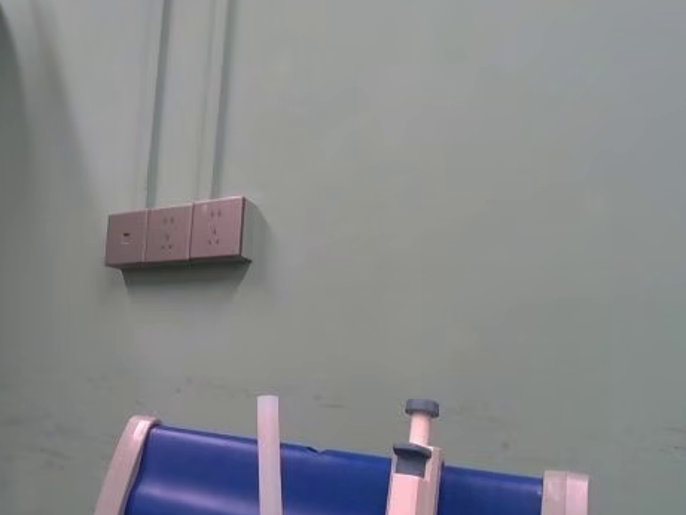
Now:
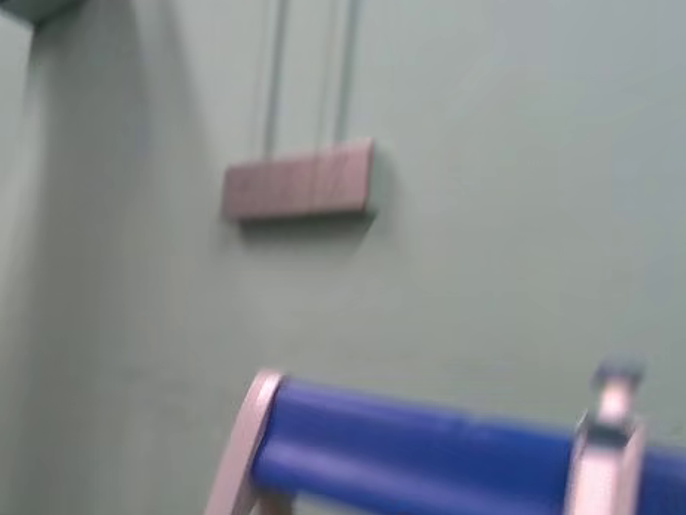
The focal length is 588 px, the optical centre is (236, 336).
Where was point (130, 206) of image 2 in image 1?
[13, 250]
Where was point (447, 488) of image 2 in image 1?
[295, 513]
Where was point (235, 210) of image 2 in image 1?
[118, 258]
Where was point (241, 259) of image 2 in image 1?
[126, 304]
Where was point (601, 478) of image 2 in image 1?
[407, 494]
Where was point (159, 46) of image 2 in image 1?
[43, 96]
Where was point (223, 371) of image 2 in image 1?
[110, 413]
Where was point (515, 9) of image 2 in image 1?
[362, 87]
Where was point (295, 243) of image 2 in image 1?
[176, 288]
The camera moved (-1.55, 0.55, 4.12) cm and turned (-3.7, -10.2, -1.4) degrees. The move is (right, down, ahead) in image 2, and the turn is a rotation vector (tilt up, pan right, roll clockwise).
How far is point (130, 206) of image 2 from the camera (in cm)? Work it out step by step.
Match in image 1: (13, 250)
Lens distortion: small
Corrected for the turn = (13, 250) rotated by (3.7, 10.2, 1.4) degrees = (127, 212)
Parallax in y = 212 - 206 = 6 px, too small to triangulate
Depth by eye ≈ 119.6 cm
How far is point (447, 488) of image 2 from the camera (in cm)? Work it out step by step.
Match in image 1: (295, 513)
Lens distortion: small
Corrected for the turn = (295, 513) rotated by (3.7, 10.2, 1.4) degrees = (398, 480)
Parallax in x = 398 - 447 = -49 px
Pixels from centre = 398 - 236 = 162 px
Depth = (focal length * move right - pixels from centre * move ahead) / parallax = (588 * (-1.55) - 162 * 4.12) / (-49) = (-911.4 - 667.44) / (-49) = -1578.84 / (-49) = 32.2 cm
